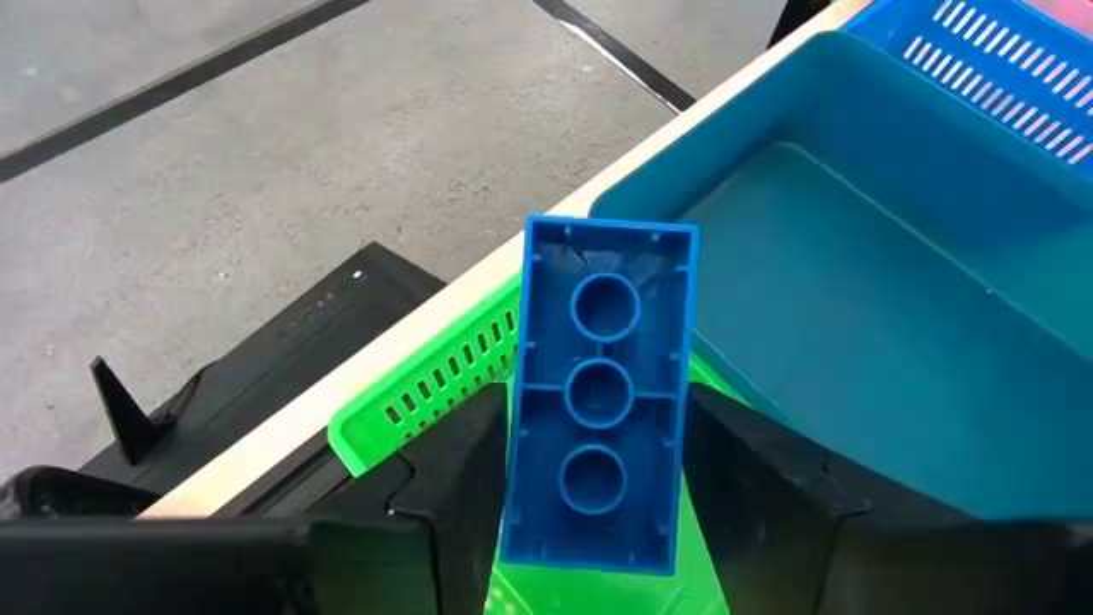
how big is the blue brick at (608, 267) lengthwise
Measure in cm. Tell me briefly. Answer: The span of the blue brick at (608, 267) along its longest direction is 6.4 centimetres.
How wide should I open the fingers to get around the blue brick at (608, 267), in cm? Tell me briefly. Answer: In reality, the blue brick at (608, 267) is 3.1 centimetres wide.
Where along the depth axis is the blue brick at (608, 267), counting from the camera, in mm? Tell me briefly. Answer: The camera is separated from the blue brick at (608, 267) by 108 millimetres.
